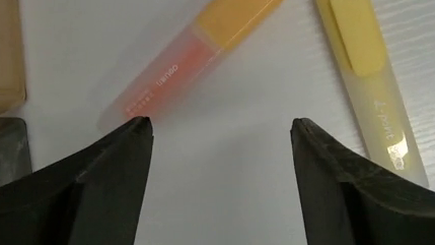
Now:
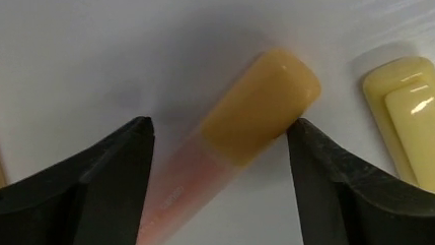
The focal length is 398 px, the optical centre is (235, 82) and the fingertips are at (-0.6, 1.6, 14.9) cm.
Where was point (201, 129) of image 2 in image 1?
[196, 20]
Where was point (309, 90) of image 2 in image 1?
out of view
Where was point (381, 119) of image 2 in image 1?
[327, 17]
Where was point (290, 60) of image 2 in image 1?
out of view
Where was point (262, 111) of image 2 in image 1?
[244, 5]
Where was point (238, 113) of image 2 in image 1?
[227, 6]
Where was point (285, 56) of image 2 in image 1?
out of view
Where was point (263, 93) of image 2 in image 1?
out of view
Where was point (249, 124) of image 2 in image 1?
[235, 15]
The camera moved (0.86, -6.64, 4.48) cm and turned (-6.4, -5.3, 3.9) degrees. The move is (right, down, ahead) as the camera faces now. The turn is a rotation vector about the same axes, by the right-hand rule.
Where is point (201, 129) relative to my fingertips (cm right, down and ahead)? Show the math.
In image 1: (196, 20)
Lens distortion: small
Without the rotation = (196, 20) rotated by (6.4, 5.3, -3.9) degrees = (227, -24)
Shift in y = -24 − 129 = -153 px
Pixels from centre = -24 − 82 = -106 px
Depth = (focal length × move down − pixels from centre × move ahead) / shift = (398 × (-6.64) − (-106) × 4.48) / (-153) = (-2642.72 − (-474.88)) / (-153) = -2167.84 / (-153) = 14.2 cm
Right of the camera = (x − centre x) × depth / focal length = (201 − 235) × 14.2 / 398 = -1.2 cm
Down from the camera = (y − centre y) × depth / focal length = (129 − 82) × 14.2 / 398 = 1.7 cm
From the fingertips = (right, down, depth) − fingertips = (-1.2, 1.7, 14.2) − (-0.6, 1.6, 14.9) = (-0.6, 0.1, -0.7) cm
Between the fingers? yes
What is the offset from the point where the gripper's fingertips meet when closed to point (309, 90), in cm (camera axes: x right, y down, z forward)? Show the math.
In image 1: out of view, so can't triangulate
Depth by eye ≈ 13.0 cm
Right of the camera = (x − centre x) × depth / focal length = (309 − 235) × 13.0 / 398 = 2.4 cm
Down from the camera = (y − centre y) × depth / focal length = (90 − 82) × 13.0 / 398 = 0.3 cm
From the fingertips = (right, down, depth) − fingertips = (2.4, 0.3, 13.0) − (-0.6, 1.6, 14.9) = (3.0, -1.3, -1.9) cm
Between the fingers? no
